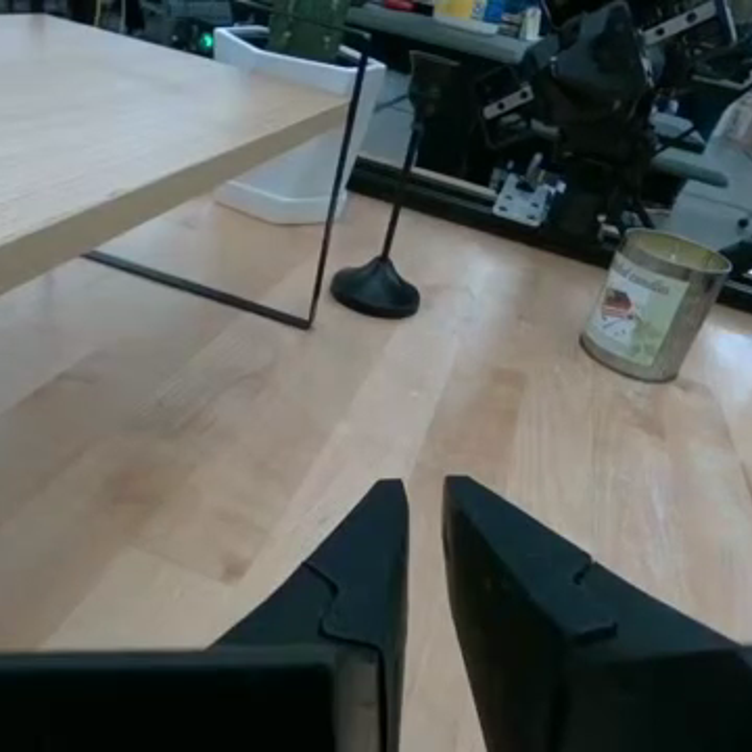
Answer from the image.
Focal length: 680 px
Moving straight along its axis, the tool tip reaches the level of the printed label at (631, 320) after 36.6 cm.
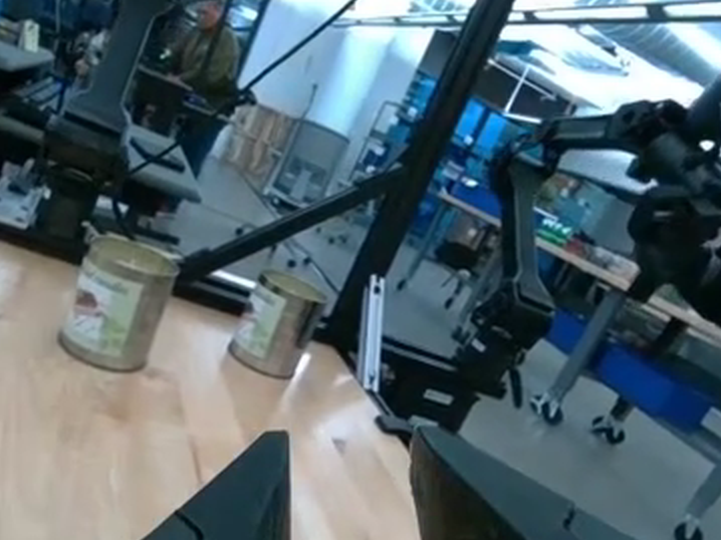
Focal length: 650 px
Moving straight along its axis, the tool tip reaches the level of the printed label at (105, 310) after 38.9 cm.
